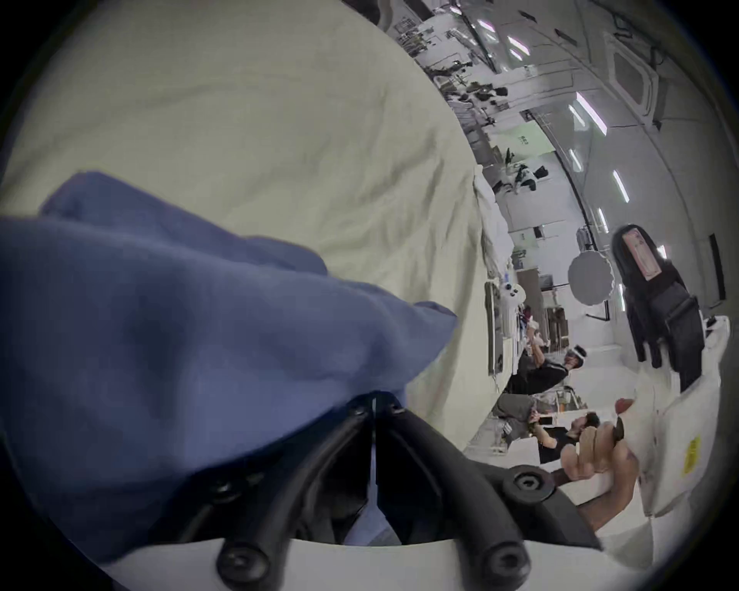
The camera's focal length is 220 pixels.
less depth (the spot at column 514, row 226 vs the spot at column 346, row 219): the spot at column 346, row 219
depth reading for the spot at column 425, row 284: 19 centimetres
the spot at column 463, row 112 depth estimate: 309 centimetres
